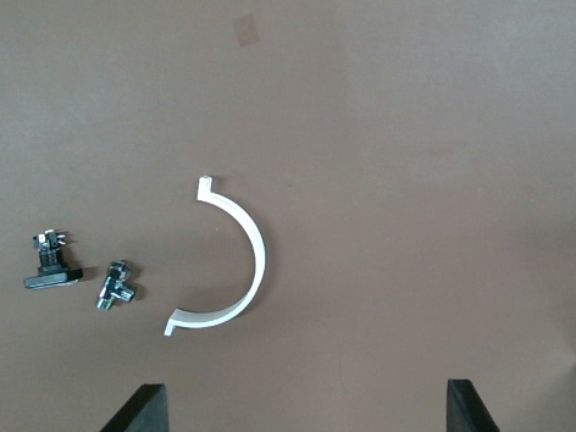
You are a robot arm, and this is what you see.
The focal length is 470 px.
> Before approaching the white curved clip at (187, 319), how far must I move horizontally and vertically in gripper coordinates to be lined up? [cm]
It's 17.1 centimetres to the left and 9.7 centimetres down.
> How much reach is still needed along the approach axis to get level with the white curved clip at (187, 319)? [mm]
388 millimetres from the fingertips.
